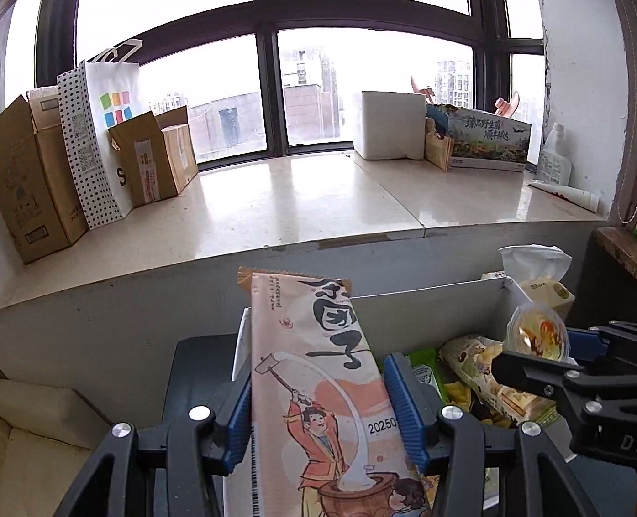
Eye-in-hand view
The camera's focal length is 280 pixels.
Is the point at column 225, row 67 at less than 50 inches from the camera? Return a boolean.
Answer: True
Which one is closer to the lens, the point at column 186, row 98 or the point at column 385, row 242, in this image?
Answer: point at column 385, row 242
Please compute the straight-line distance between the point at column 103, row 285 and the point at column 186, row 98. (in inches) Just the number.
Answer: 25.2
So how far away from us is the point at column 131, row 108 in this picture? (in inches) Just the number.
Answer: 22.1
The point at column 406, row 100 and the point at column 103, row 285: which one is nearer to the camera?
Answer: point at column 103, row 285
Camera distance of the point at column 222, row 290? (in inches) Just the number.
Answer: 13.7
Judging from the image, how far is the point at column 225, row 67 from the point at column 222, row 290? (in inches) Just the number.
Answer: 27.4
